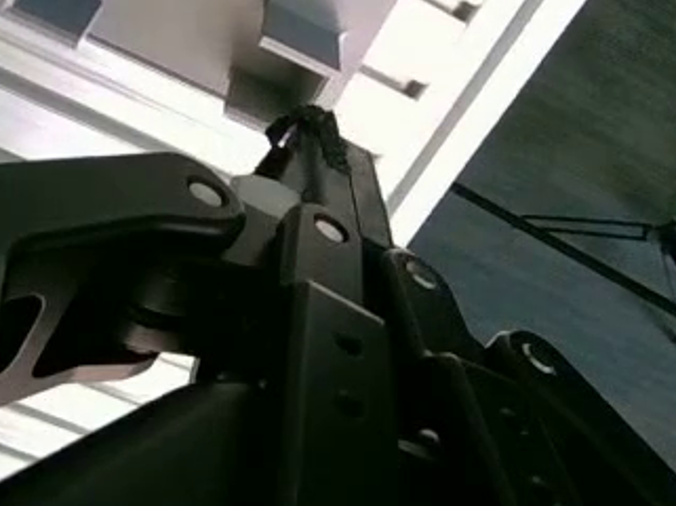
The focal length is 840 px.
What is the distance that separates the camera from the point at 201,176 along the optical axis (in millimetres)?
120

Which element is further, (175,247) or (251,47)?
(251,47)

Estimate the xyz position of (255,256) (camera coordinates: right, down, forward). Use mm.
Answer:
(-12, 0, 118)

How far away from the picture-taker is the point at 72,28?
307 mm

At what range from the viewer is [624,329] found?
1558mm

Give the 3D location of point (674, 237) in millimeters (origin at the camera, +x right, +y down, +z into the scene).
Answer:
(490, -24, 1267)

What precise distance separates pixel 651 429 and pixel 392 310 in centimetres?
172.3

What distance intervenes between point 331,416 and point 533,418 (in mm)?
28

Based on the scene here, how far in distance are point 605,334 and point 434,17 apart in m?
1.314

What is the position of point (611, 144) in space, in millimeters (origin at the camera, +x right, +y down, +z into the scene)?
(426, -171, 1345)

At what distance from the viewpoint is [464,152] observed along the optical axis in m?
0.387

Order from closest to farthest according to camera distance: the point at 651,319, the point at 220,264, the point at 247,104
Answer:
the point at 220,264
the point at 247,104
the point at 651,319

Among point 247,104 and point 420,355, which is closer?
point 420,355

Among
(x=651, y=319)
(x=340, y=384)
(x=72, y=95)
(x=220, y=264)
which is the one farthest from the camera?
(x=651, y=319)

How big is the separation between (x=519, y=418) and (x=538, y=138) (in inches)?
50.61

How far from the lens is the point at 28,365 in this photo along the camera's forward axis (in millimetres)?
100

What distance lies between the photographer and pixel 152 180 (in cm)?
11.2

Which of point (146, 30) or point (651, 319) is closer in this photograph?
point (146, 30)

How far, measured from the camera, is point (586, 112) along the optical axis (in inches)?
51.60

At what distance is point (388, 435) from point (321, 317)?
0.018m

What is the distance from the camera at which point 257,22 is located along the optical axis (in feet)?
1.124

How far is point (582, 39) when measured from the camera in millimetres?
1239

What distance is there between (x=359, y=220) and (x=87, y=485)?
81 mm
